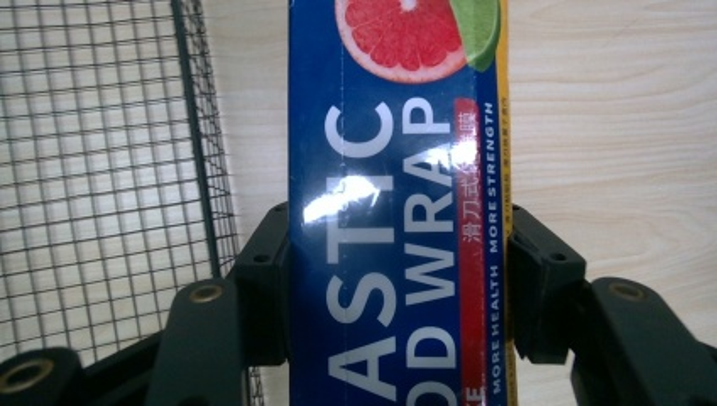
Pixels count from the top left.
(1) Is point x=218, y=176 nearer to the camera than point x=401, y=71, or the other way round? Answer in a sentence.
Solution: Between point x=401, y=71 and point x=218, y=176, the lens is nearest to point x=401, y=71.
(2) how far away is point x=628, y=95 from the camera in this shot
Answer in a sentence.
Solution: The scene depth at point x=628, y=95 is 282 mm.
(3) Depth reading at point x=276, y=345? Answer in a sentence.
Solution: The scene depth at point x=276, y=345 is 75 mm.
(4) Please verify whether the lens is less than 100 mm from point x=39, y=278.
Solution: no
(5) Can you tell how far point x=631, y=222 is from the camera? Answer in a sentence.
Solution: Point x=631, y=222 sits 279 mm from the camera.
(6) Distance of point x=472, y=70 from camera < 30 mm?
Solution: no
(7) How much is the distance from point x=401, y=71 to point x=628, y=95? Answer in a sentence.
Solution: Between point x=401, y=71 and point x=628, y=95, the distance is 290 mm.
